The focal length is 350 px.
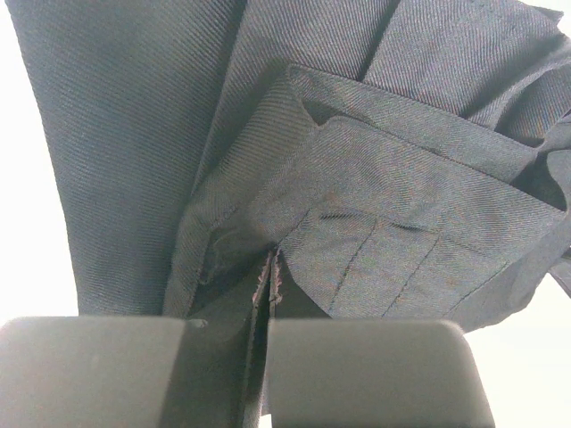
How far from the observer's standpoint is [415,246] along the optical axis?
17.2 centimetres

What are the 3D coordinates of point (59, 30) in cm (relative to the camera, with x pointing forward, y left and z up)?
(7.3, 4.8, 4.0)

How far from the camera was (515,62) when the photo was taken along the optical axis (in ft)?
0.49

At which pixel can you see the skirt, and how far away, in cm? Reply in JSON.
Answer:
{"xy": [375, 178], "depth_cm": 13.7}

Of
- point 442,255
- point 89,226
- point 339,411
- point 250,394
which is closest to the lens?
point 339,411

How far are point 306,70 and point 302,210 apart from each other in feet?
0.16

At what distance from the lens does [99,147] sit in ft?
0.29

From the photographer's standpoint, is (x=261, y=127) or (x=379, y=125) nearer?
(x=261, y=127)

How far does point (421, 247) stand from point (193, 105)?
0.13 m

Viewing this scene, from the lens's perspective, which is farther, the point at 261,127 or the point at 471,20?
the point at 471,20

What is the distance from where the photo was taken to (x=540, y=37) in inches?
5.80

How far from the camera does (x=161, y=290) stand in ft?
0.41

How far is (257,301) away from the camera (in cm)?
9.1

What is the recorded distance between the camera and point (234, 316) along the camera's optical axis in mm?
81

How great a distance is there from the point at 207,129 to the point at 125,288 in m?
0.06

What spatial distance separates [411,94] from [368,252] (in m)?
0.07

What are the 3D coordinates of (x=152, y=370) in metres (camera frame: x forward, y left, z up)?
(0.031, 0.012, -0.014)

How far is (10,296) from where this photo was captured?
0.10m
